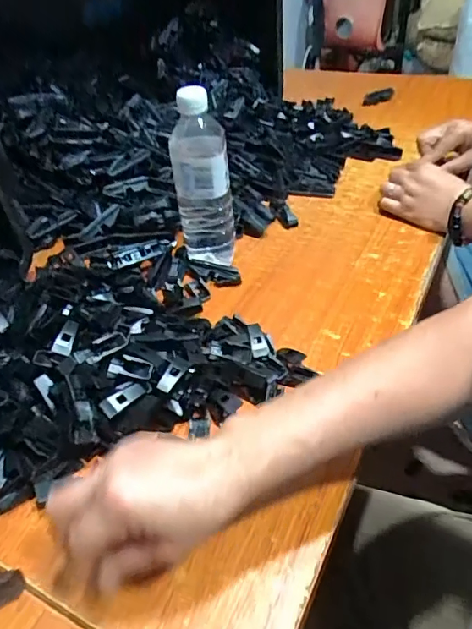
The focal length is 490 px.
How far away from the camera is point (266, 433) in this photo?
12.83 inches

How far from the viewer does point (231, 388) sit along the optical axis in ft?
1.539

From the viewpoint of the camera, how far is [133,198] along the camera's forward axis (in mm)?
711

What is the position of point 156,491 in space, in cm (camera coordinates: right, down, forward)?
(-4.9, 10.8, 29.7)

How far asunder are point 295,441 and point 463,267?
1.942ft

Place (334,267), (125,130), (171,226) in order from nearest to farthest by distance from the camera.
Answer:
(334,267), (171,226), (125,130)

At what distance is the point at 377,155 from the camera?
2.780 ft

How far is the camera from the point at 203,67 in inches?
39.74

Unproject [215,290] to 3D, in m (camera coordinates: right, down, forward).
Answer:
(-0.026, -0.030, 0.601)

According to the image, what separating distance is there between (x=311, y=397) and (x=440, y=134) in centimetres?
57.4

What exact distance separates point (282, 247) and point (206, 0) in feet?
2.027

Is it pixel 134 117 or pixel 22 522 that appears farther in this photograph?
pixel 134 117

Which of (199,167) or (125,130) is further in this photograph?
(125,130)

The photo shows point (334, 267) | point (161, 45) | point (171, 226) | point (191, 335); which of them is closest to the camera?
point (191, 335)

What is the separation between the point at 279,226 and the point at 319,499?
0.413m

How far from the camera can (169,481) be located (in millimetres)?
302

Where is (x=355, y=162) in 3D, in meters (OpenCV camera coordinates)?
(0.204, -0.259, 0.834)

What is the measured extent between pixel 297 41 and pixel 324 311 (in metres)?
2.352

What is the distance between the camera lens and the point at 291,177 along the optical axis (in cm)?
77.8

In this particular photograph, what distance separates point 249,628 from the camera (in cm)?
32.1

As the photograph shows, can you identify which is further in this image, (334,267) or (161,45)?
(161,45)

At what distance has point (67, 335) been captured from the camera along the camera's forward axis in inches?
19.49

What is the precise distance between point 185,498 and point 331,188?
58.6 centimetres
